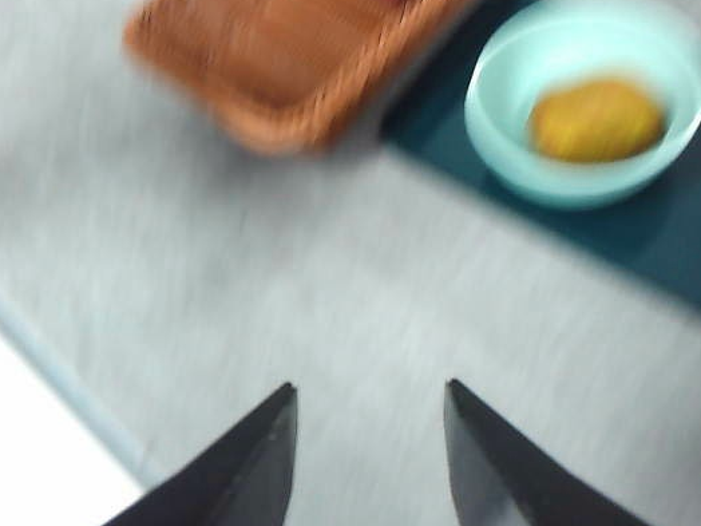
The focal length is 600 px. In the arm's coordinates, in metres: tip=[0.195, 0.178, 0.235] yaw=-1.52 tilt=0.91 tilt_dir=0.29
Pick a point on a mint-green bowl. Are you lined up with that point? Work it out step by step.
Mint-green bowl: at (506, 83)
Spot straight below the gripper: (486, 513)
Error right in the image ≈ 0.038 m
Error up in the image ≈ 0.229 m
Image right, in the arm's axes = (cos(yaw), sin(yaw)) = (cos(-1.52), sin(-1.52)) = (0.051, -0.999)
Image up, in the arm's axes = (-sin(yaw), cos(yaw)) = (0.999, 0.051)
Move = error right × image right + error up × image up = 0.038 × (0.051, -0.999) + 0.229 × (0.999, 0.051) = (0.231, -0.026) m
Target = tip + move = (0.195, 0.178) + (0.231, -0.026) = (0.426, 0.152) m
Distance to move = √(0.231² + (-0.026)²) = 0.232 m
Lined up (within 0.02 m)? 0.232 ≥ 0.02, so no
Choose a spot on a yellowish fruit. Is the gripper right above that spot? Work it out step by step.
Yellowish fruit: at (594, 122)
Spot straight below the gripper: (486, 513)
Error right in the image ≈ 0.079 m
Error up in the image ≈ 0.184 m
Image right, in the arm's axes = (cos(yaw), sin(yaw)) = (cos(-1.52), sin(-1.52)) = (0.051, -0.999)
Image up, in the arm's axes = (-sin(yaw), cos(yaw)) = (0.999, 0.051)
Move = error right × image right + error up × image up = 0.079 × (0.051, -0.999) + 0.184 × (0.999, 0.051) = (0.188, -0.070) m
Target = tip + move = (0.195, 0.178) + (0.188, -0.070) = (0.383, 0.108) m
Distance to move = √(0.188² + (-0.070)²) = 0.201 m
Lined up (within 0.02 m)? 0.201 ≥ 0.02, so no
